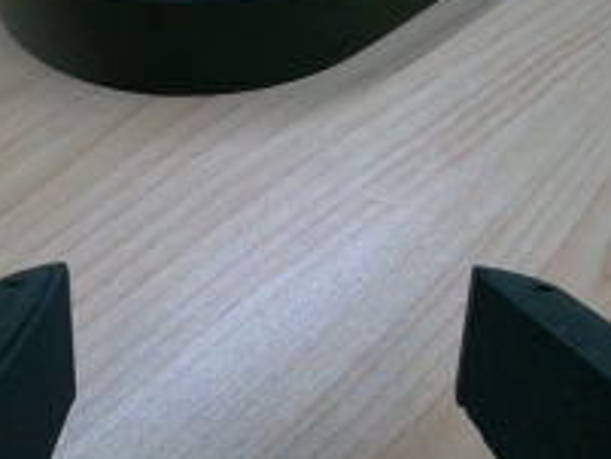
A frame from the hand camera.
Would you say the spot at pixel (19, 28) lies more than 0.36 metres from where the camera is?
No
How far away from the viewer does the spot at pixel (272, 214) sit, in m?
0.168 metres
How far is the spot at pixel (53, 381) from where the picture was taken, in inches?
3.3 inches
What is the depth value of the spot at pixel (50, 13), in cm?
18.2 centimetres
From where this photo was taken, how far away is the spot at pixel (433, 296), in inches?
6.2 inches
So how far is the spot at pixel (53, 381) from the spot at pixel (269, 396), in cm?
6.1 centimetres
